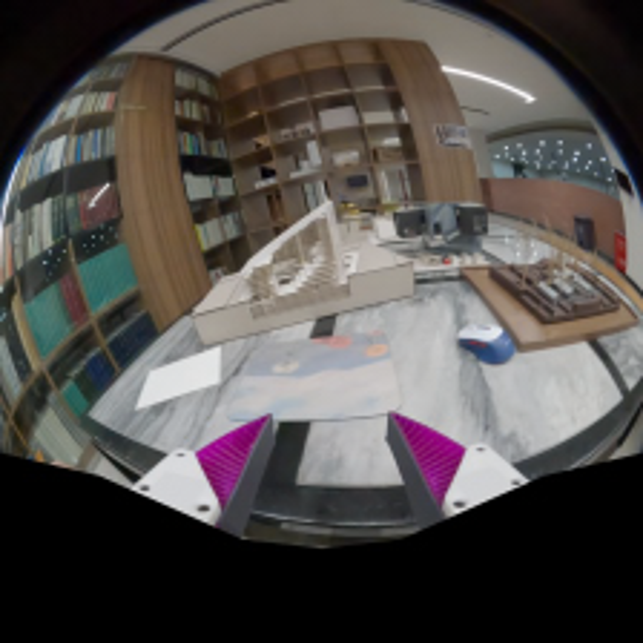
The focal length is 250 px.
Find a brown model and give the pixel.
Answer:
[558,291]

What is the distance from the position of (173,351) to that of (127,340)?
0.90 m

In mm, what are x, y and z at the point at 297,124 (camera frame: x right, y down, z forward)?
(-363, -2862, 2808)

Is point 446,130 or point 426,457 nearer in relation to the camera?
point 426,457

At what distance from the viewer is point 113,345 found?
101.2cm

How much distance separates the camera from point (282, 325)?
1.911ft

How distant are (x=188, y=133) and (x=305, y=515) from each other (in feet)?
9.61

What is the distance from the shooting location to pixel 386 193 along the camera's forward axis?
18.566 feet

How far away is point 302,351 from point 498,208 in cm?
774.1

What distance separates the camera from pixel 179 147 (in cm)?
160.2

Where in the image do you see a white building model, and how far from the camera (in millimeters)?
(311,277), 549 millimeters

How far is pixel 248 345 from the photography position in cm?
53.9

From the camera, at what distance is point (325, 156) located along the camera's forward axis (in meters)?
2.43

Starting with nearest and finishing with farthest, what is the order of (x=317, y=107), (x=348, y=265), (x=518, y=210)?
(x=348, y=265) → (x=317, y=107) → (x=518, y=210)

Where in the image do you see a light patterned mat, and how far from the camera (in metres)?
(322, 368), 0.411 metres

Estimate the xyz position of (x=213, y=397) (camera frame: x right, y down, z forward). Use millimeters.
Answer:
(-186, 132, 390)

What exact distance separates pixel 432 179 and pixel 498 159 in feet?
20.49

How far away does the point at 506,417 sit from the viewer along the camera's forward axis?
23.2 cm

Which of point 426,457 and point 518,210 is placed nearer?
point 426,457

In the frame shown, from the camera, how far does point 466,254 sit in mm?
732

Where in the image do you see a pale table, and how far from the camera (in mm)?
[432,388], 319 mm

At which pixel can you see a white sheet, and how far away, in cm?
(179, 377), 46.5 cm

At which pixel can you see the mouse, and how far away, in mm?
[489,343], 325 mm
